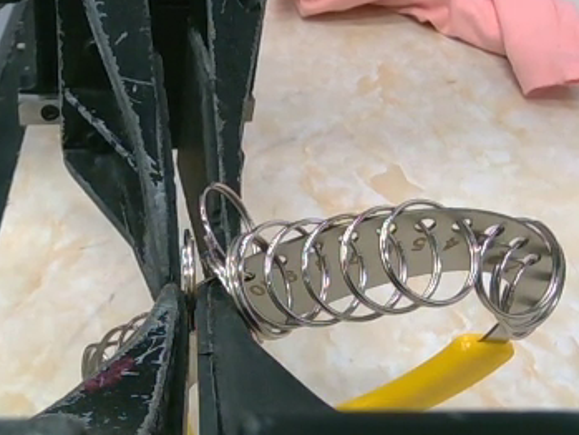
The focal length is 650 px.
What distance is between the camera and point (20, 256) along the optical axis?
0.356 m

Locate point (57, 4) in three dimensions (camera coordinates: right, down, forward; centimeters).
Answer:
(-6.5, -6.0, 17.7)

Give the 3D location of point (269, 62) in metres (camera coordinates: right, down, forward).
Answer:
(-0.017, -0.124, 0.519)

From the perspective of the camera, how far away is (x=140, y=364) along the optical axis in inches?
3.76

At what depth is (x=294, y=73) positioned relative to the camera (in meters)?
0.509

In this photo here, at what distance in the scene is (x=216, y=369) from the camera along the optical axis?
9.5cm

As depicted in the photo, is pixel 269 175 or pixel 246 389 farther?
pixel 269 175

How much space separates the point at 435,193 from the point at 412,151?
41mm

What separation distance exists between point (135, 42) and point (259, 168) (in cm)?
26.8

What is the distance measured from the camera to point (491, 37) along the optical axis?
535mm

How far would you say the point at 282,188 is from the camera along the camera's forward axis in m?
0.411

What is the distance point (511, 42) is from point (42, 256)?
1.243ft

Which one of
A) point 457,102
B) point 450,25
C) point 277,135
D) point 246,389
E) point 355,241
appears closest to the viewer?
point 246,389

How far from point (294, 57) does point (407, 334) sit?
273 mm

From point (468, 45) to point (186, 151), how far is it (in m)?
0.424

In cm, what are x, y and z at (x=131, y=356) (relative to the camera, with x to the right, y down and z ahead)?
(-2.4, 2.1, 9.9)

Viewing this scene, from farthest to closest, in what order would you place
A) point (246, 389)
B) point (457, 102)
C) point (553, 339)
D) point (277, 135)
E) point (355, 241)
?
point (457, 102)
point (277, 135)
point (553, 339)
point (355, 241)
point (246, 389)

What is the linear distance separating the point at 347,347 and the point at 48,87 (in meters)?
0.196

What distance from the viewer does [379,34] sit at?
22.07 inches

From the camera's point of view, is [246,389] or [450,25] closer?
[246,389]

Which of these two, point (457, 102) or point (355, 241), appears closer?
point (355, 241)

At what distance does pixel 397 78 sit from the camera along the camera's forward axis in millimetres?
510

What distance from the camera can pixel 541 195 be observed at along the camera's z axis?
0.423 m
